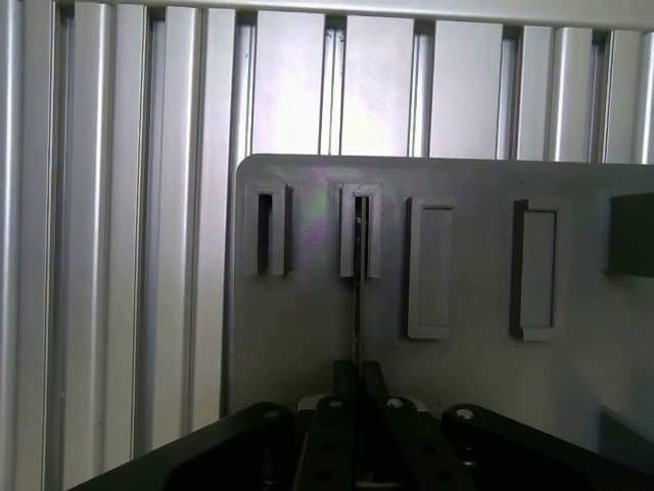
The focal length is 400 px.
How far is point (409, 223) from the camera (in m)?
0.164
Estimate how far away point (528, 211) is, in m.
0.164
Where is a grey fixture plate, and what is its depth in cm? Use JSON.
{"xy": [466, 352], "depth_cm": 17.3}
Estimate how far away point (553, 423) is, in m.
0.174
